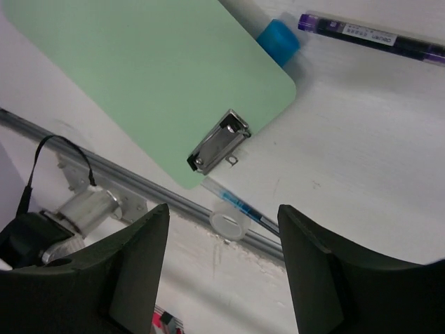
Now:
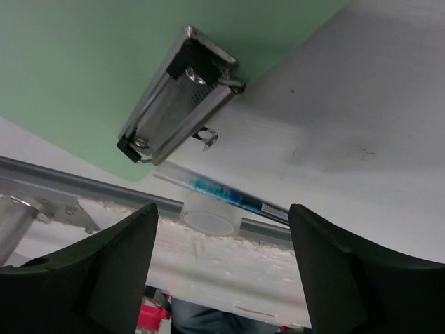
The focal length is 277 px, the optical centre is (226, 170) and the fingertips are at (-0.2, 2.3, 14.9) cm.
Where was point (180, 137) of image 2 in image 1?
[219, 158]
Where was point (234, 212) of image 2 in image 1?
[243, 219]
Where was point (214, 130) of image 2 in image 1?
[236, 157]
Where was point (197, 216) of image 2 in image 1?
[220, 217]
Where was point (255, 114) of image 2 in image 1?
[257, 154]
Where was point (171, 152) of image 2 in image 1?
[213, 167]
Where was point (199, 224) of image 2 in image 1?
[219, 227]
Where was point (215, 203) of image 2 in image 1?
[233, 210]
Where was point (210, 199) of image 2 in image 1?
[230, 206]
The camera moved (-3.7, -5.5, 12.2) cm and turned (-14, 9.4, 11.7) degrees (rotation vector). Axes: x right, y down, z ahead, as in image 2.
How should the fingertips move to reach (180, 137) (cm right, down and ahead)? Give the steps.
Same point in image 1: (219, 158)
Lens distortion: small
Without the rotation = (219, 158) rotated by (14, -9.4, -11.7) degrees = (162, 94)
Parallax in y = 94 - 137 = -43 px
Pixels from centre = 94 - 170 = -76 px
Depth = (focal length * move down - pixels from centre * move ahead) / parallax = (277 * (-5.5) - (-76) * 12.2) / (-43) = (-1523.5 - (-927.2)) / (-43) = -596.3 / (-43) = 13.9 cm
Right of the camera = (x - centre x) * depth / focal length = (180 - 226) * 13.9 / 277 = -2.3 cm
Down from the camera = (y - centre y) * depth / focal length = (137 - 170) * 13.9 / 277 = -1.7 cm
From the fingertips = (right, down, depth) - fingertips = (-2.3, -1.7, 13.9) - (-0.2, 2.3, 14.9) = (-2.1, -4.0, -1.0) cm
Would closing now pinch that exact spot? no
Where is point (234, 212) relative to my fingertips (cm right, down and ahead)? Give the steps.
Same point in image 1: (243, 219)
Lens distortion: small
Without the rotation = (243, 219) rotated by (14, -9.4, -11.7) degrees = (200, 151)
Parallax in y = 151 - 212 = -61 px
Pixels from centre = 151 - 170 = -19 px
Depth = (focal length * move down - pixels from centre * move ahead) / parallax = (277 * (-5.5) - (-19) * 12.2) / (-61) = (-1523.5 - (-231.8)) / (-61) = -1291.7 / (-61) = 21.2 cm
Right of the camera = (x - centre x) * depth / focal length = (234 - 226) * 21.2 / 277 = 0.6 cm
Down from the camera = (y - centre y) * depth / focal length = (212 - 170) * 21.2 / 277 = 3.2 cm
From the fingertips = (right, down, depth) - fingertips = (0.6, 3.2, 21.2) - (-0.2, 2.3, 14.9) = (0.8, 0.9, 6.3) cm
Would closing now pinch that exact spot? no
